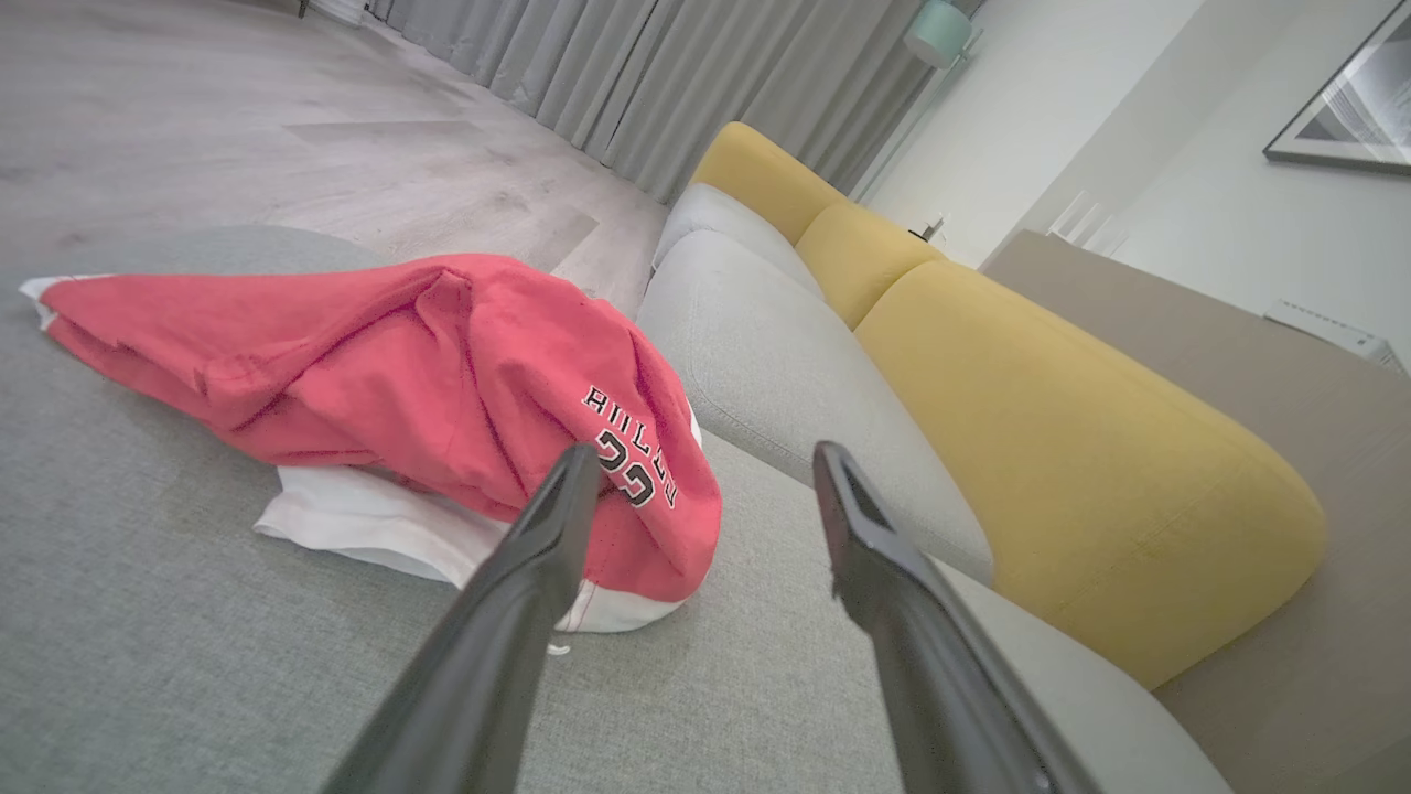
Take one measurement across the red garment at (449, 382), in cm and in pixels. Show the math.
Actual size: about 27.2 cm
Edges: (160, 275), (715, 482)
Apparent size = sqrt((715 - 160)^2 + (482 - 275)^2) = 592 px
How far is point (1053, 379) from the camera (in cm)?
92.7
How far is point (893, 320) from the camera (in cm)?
152.2
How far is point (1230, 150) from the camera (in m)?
1.51
